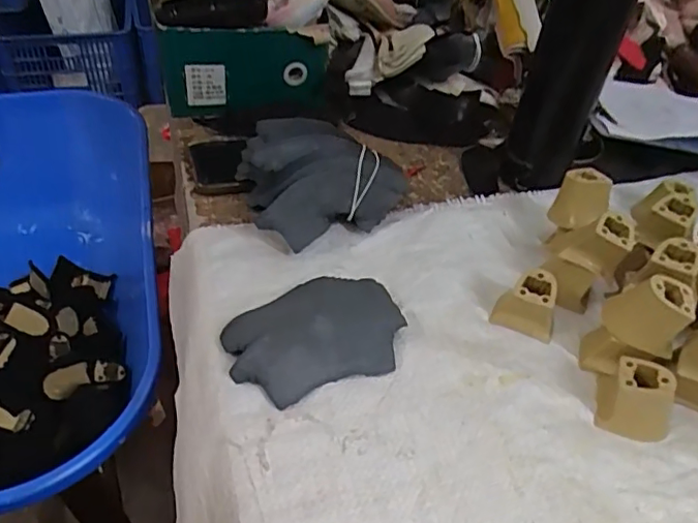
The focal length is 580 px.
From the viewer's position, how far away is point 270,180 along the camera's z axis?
47.3 cm

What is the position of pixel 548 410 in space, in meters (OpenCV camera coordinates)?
(0.129, 0.097, 0.384)

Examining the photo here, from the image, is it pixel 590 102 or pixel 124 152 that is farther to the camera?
pixel 124 152

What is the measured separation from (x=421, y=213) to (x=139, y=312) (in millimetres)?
430

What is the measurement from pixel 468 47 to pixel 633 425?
1.500 ft

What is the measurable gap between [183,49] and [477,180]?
33.1 cm

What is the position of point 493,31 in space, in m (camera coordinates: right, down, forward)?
(0.167, -0.267, 0.682)

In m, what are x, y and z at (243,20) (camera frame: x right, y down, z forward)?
(-0.108, -0.246, 0.584)

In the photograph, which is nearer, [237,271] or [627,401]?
[627,401]

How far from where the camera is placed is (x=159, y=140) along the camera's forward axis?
1.22 meters

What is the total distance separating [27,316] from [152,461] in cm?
67.9

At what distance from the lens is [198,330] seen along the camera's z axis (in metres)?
0.41

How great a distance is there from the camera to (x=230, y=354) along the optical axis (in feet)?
1.25

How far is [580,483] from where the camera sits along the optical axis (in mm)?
351

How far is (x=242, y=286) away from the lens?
0.43 meters

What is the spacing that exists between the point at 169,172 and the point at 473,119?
70.4cm

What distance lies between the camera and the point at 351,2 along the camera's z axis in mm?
704

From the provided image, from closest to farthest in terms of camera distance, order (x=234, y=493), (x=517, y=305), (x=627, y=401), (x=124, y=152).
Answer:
(x=234, y=493), (x=627, y=401), (x=517, y=305), (x=124, y=152)

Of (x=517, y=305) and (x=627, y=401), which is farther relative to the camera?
(x=517, y=305)

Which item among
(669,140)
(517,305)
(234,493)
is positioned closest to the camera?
(234,493)

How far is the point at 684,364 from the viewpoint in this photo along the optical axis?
15.30 inches

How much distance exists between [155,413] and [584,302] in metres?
0.92

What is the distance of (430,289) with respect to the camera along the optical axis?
1.505 feet
